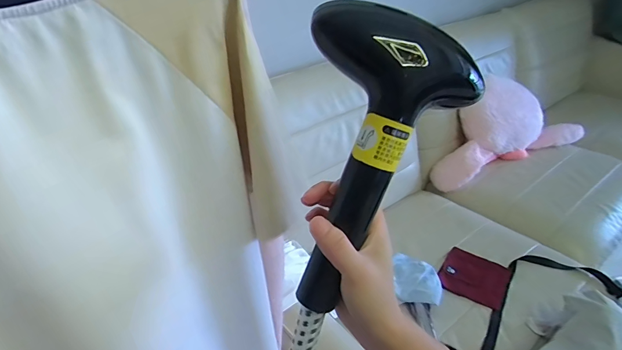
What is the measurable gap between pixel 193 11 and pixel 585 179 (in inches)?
62.50

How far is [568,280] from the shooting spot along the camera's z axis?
3.254 feet

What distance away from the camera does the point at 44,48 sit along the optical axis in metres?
0.235

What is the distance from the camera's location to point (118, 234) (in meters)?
0.293

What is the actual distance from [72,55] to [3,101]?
1.98 inches

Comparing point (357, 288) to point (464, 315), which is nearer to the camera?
point (357, 288)

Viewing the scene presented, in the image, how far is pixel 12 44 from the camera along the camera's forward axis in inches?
8.78

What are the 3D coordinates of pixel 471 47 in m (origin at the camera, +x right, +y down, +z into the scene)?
(0.828, -0.660, 1.894)

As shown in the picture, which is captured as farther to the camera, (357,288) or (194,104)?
(194,104)

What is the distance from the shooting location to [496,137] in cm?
143.9

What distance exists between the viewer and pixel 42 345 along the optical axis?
27.1 cm

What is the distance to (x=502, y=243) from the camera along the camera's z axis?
1.194 meters

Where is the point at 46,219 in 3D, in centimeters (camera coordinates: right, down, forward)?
(-18.3, 3.1, 25.3)

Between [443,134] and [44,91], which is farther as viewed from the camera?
[443,134]

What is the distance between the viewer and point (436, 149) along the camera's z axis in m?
1.450

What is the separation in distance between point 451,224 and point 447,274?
27.3 cm

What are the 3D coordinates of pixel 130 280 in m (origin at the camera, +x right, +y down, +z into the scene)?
(-0.150, 0.088, 0.306)

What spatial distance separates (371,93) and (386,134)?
0.112 feet

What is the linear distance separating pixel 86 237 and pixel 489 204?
4.506ft

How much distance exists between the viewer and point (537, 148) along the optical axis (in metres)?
1.515

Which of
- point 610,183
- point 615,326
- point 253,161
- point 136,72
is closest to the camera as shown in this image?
point 136,72

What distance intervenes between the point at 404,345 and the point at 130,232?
24.2 centimetres

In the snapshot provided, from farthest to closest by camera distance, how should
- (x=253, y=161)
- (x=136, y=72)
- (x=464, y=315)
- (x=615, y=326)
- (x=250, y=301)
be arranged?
(x=464, y=315), (x=615, y=326), (x=250, y=301), (x=253, y=161), (x=136, y=72)
